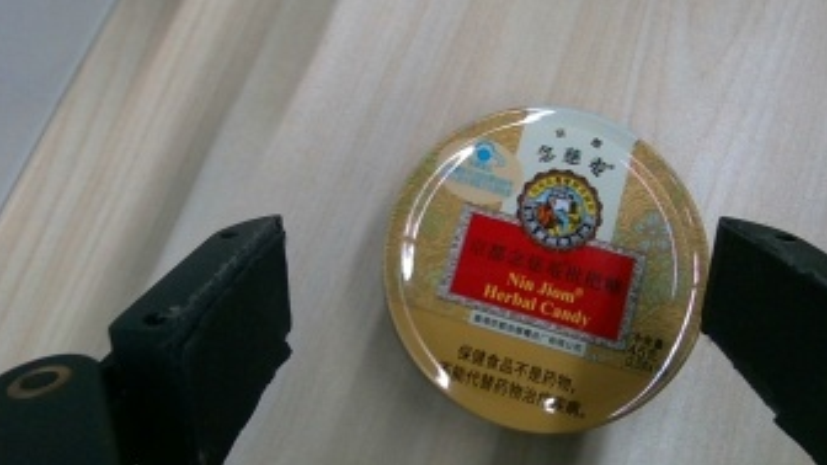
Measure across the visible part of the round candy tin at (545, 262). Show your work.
Physical size ≈ 6.9 cm
Edge pixels: (522, 430), (566, 111)
Apparent size = √((566 - 522)² + (430 - 111)²) = 322 px
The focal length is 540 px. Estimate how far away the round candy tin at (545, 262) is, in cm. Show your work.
Distance = focal length · physical size / apparent size = 540 · 6.9 / 322 = 11.6 cm
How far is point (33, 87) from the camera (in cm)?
15.0
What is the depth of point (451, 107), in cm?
14.8
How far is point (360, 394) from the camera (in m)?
0.133
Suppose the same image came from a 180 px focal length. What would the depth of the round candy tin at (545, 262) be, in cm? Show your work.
Distance = focal length · physical size / apparent size = 180 · 6.9 / 322 = 3.9 cm
